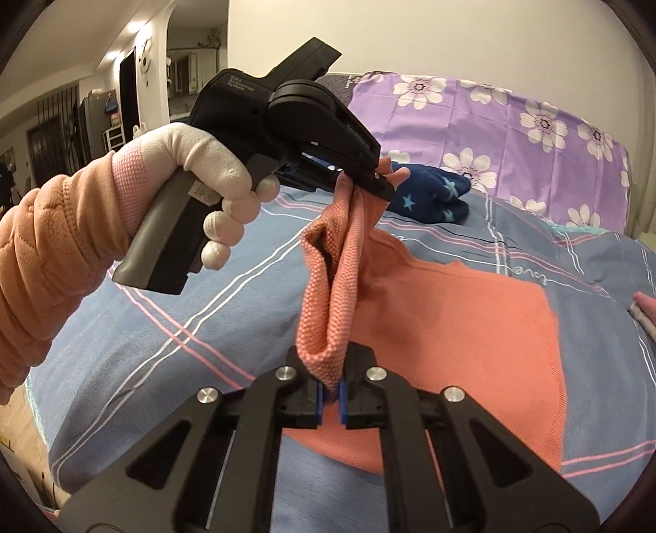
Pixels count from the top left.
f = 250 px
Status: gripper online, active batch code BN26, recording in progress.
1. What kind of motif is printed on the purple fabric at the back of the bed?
Flowers
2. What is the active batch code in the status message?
BN26
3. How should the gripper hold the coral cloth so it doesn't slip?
Pinch a gathered fold firmly
4. What's the camera's distance to the spot at 238,372 (mm)?
190 mm
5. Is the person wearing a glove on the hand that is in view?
Yes, the hand is covered by a pale glove.
6. How far away from the viewer does the spot at 257,240 sit (mm)?
379 mm
